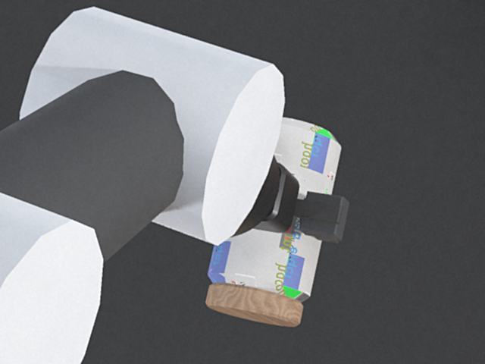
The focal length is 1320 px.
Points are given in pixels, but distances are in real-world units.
Pixel x=418, y=362 and pixel x=61, y=275: distance? 1762 mm.
How far do you reckon pixel x=269, y=76 is from pixel x=179, y=38? 48 mm.
Camera-to-pixel x=4, y=164 range? 499 mm.
